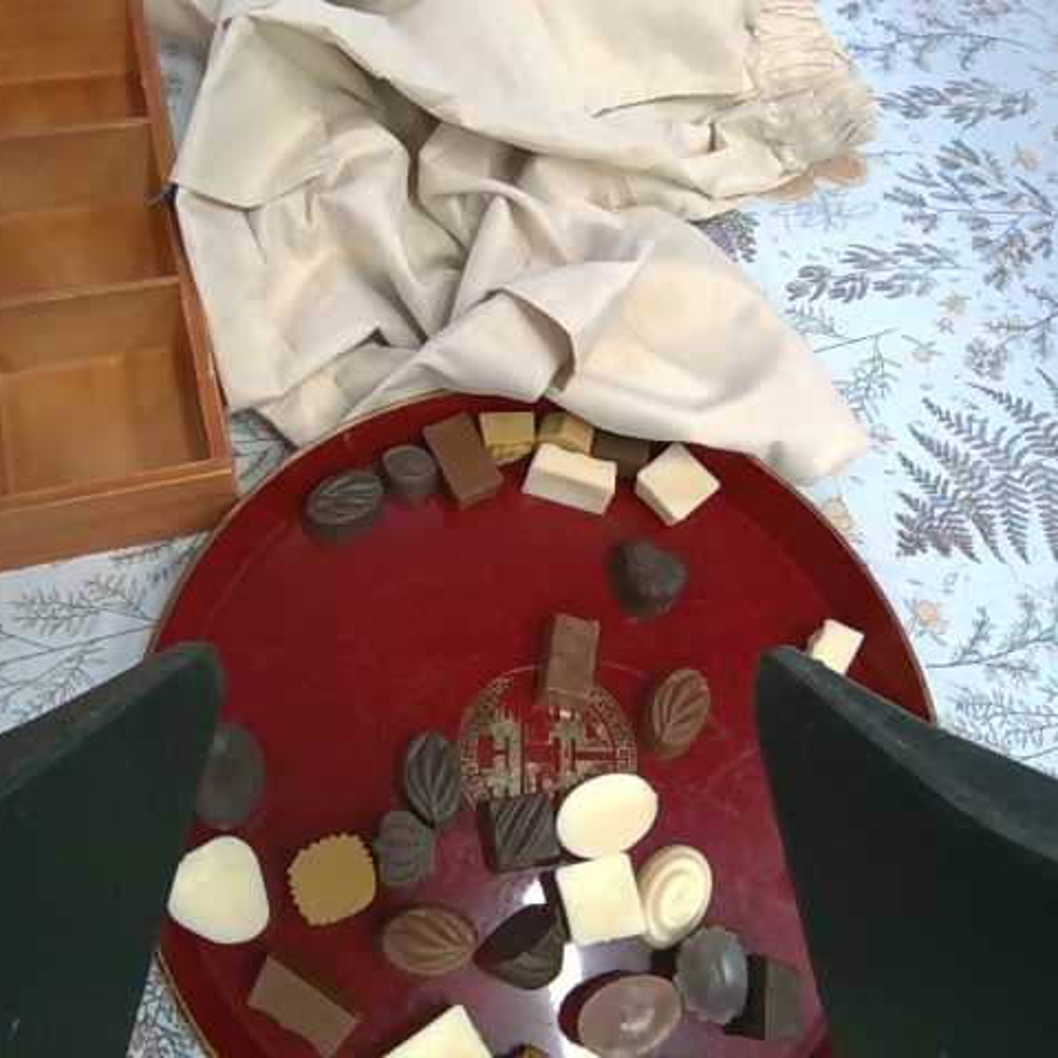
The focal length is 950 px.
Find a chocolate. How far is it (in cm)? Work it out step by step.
Position in the image: (428, 935)
Edge pixels: (380, 941), (477, 941)
Size in pixels = 477 - 380 = 97 px
Physical size ≈ 3.3 cm
Depth = focal length * physical size / size in pixels = 950 * 3.3 / 97 = 32.3 cm
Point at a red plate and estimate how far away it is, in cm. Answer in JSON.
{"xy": [375, 629], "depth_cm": 36.9}
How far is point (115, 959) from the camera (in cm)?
11.0
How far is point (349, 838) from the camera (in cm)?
32.3
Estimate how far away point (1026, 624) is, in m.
0.420
